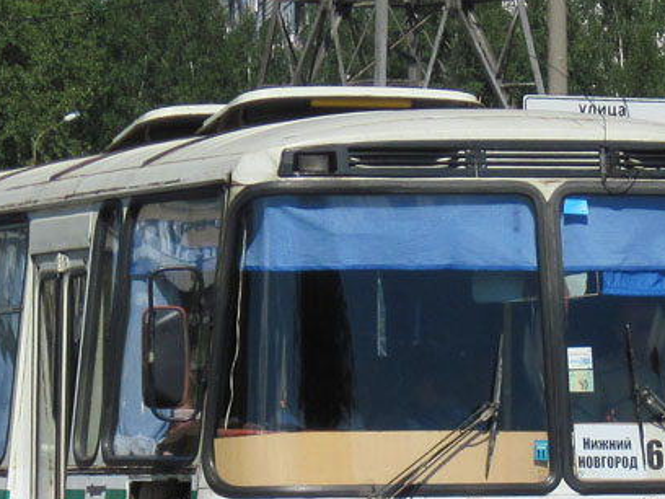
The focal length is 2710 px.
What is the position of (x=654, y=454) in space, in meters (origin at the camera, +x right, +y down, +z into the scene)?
(1.08, 0.69, 9.09)

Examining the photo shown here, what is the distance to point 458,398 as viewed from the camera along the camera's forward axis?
9025 millimetres

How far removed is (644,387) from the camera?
9.18 m

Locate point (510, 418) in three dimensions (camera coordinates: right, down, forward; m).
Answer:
(0.60, 0.56, 9.02)

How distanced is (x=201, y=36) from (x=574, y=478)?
71668 millimetres

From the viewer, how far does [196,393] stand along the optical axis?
29.8ft

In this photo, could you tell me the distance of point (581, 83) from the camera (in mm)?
74754

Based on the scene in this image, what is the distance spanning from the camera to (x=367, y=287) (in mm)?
9094

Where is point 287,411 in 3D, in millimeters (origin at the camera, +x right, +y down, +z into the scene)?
(-148, 533, 8903)

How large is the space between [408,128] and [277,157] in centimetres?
52

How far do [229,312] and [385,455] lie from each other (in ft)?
2.35

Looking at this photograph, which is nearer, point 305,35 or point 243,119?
point 243,119

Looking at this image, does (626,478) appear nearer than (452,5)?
Yes

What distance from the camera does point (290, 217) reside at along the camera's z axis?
9.12 metres

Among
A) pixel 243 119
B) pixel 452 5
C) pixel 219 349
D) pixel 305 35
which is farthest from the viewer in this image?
pixel 305 35

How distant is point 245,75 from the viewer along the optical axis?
256ft

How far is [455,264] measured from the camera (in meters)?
9.16

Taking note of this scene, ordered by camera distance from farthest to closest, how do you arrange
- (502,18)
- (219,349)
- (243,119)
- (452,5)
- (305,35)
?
(502,18) > (305,35) > (452,5) > (243,119) > (219,349)

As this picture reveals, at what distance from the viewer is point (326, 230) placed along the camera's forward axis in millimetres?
9124

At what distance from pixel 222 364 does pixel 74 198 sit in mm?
1721

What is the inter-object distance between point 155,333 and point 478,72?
188 feet

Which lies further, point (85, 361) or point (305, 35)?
point (305, 35)

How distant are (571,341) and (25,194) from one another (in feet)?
9.21
